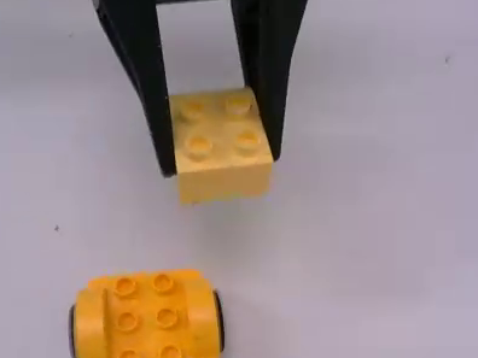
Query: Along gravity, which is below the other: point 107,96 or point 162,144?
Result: point 107,96
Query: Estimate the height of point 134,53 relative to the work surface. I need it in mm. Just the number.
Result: 111
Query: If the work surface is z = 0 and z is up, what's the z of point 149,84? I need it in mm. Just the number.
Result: 103
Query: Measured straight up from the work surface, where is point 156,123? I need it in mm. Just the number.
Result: 93
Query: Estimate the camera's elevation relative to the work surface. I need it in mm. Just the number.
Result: 201
